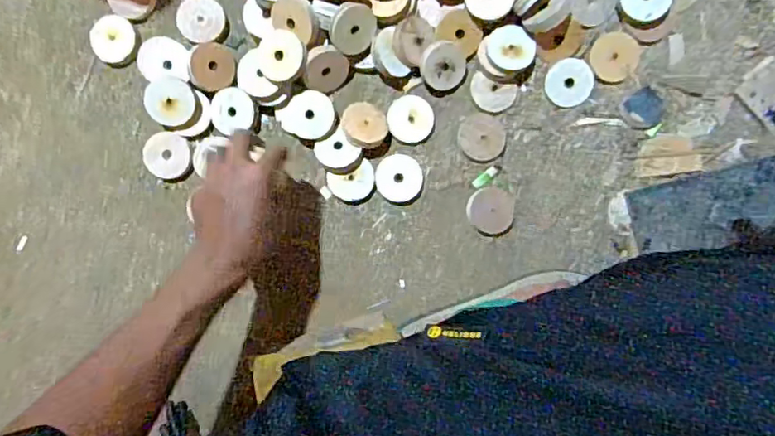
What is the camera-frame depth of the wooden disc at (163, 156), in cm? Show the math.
Opposite edges: (141, 155), (191, 155)
Real span parallel to the image plane: about 5.5 cm
Apparent span = 191 - 141 = 50 px
Focal length: about 570 px
Depth = focal length * real span / apparent span = 570 * 5.5 / 50 = 62.7 cm
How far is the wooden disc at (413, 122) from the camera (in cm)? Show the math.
Opposite edges: (410, 94), (410, 144)
Real span parallel to the image plane: about 5.5 cm
Apparent span = 144 - 94 = 50 px
Depth = focal length * real span / apparent span = 570 * 5.5 / 50 = 62.7 cm
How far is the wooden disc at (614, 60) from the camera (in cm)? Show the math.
Opposite edges: (587, 56), (640, 56)
Real span parallel to the image plane: about 5.7 cm
Apparent span = 640 - 587 = 53 px
Depth = focal length * real span / apparent span = 570 * 5.7 / 53 = 61.3 cm
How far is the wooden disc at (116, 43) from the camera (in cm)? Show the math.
Opposite edges: (113, 14), (114, 66)
Real span parallel to the image plane: about 5.8 cm
Apparent span = sqrt((114 - 113)^2 + (66 - 14)^2) = 52 px
Depth = focal length * real span / apparent span = 570 * 5.8 / 52 = 63.6 cm
